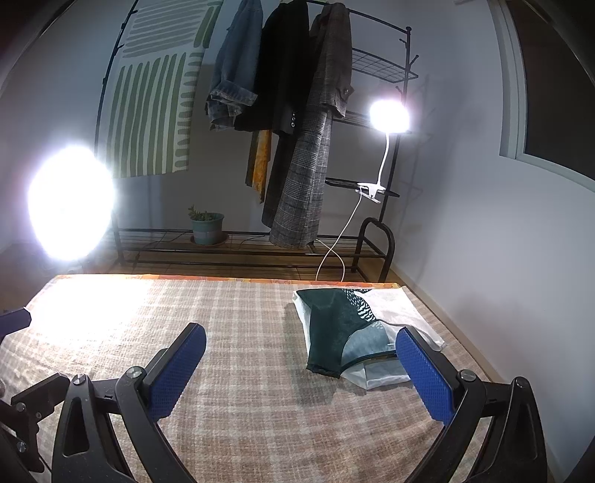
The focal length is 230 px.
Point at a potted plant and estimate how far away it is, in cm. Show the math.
Position in the image: (207, 223)
Edge pixels: (206, 211), (206, 245)
Apparent size = 245 − 211 = 34 px
True size ≈ 15.0 cm
Distance = focal length × true size / apparent size = 230 × 15.0 / 34 = 101.5 cm
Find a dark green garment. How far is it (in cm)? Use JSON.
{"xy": [348, 336], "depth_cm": 39.2}
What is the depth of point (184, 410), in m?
0.25
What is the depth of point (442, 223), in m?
1.10
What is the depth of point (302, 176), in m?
0.72
